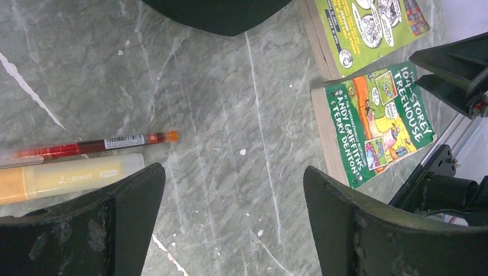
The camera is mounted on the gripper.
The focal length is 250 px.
left/right distance from the fingertips to the red pen at pixel (98, 144)
Reply in plain English. If something is missing from the image, reply "N/A".
=> Approximately 0.108 metres left.
